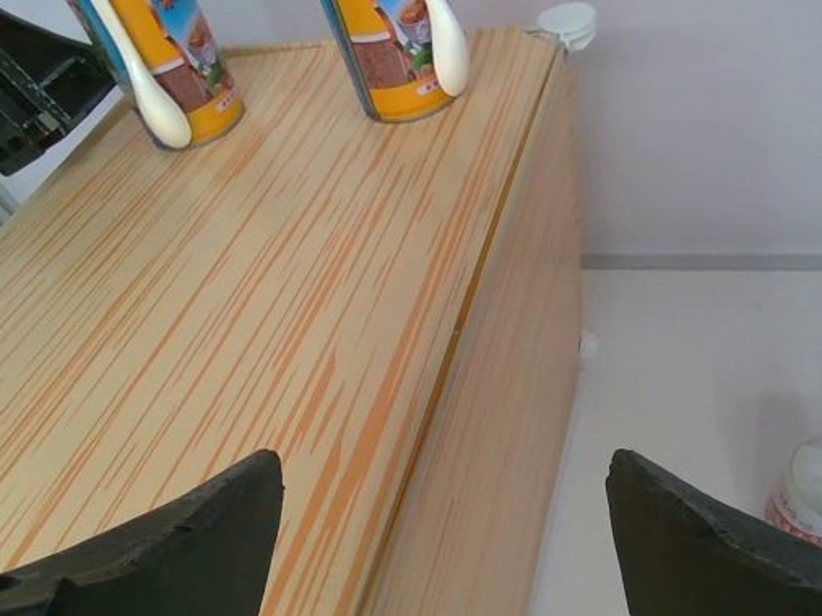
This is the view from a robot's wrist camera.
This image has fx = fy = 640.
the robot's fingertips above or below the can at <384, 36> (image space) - Below.
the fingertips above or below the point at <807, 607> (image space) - Above.
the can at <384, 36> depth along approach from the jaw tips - 0.27m.
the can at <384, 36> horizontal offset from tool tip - Left by 0.03m.
